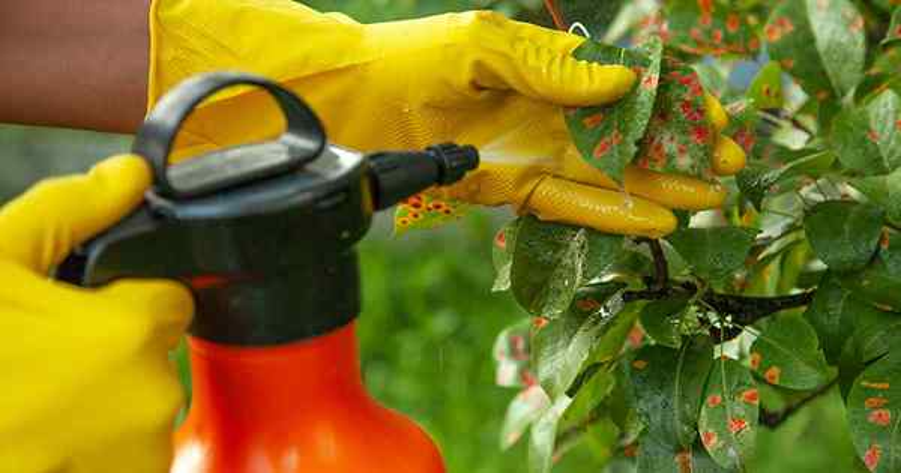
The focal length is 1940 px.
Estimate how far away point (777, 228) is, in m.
1.04
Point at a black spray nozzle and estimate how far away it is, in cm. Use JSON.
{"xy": [418, 170], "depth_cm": 76.9}
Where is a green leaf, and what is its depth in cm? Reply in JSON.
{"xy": [620, 116], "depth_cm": 86.6}
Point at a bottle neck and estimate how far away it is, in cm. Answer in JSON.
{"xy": [274, 380], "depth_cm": 73.7}
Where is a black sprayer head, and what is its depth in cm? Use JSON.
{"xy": [259, 219], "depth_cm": 69.4}
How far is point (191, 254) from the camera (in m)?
0.70
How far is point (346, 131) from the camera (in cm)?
97.1
